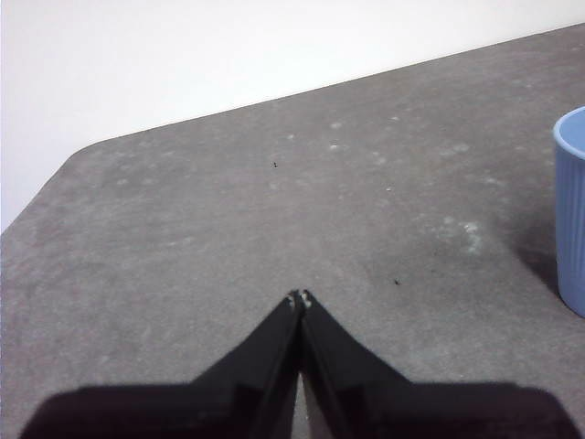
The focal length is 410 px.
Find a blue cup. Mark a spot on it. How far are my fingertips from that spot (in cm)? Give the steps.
Where the fingertips would meet: at (299, 303), depth ≈ 13.3 cm
Blue cup: at (569, 128), depth ≈ 22.5 cm
Ahead = object depth − fingertip depth = 22.5 − 13.3 = 9.2 cm
Right of the fingertips ≈ 14.6 cm
Down from the fingertips ≈ -7.6 cm
Total distance = √(ahead² + right² + down²) = √(9.2² + 14.6² + (-7.6)²) = 18.9 cm
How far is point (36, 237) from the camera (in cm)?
47.8
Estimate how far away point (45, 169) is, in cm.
74.6
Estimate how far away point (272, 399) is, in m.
0.08
